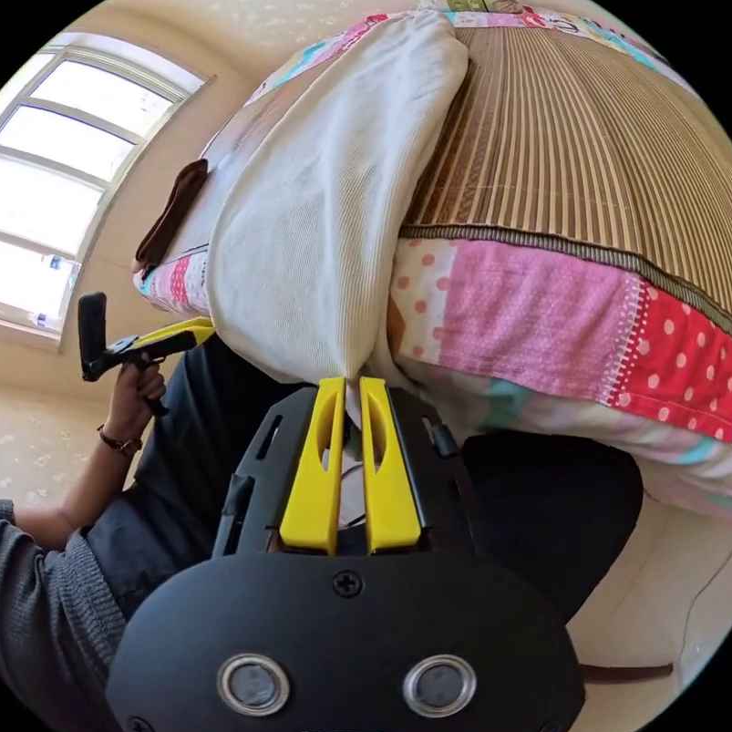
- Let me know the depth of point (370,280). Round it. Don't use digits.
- twenty-two centimetres
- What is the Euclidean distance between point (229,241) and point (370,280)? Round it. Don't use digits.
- twenty-nine centimetres
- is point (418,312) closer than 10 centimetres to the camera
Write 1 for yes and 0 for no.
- 0
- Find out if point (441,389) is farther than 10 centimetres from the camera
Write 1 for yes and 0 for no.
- 1
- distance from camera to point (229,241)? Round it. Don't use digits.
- thirty-five centimetres
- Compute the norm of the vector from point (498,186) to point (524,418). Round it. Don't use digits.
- twenty-two centimetres
